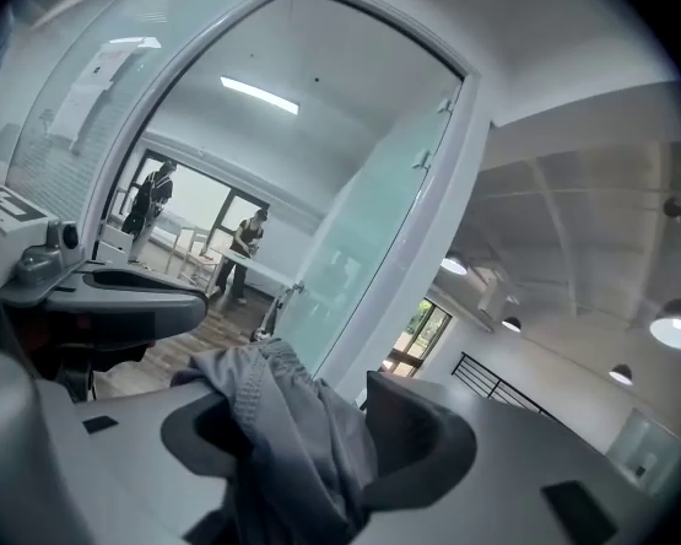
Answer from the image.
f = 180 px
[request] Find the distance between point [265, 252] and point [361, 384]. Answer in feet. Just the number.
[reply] 10.5
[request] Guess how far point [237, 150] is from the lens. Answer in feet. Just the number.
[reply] 8.4
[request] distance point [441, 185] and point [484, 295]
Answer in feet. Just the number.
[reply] 10.3
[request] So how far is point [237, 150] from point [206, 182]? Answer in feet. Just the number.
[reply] 3.0
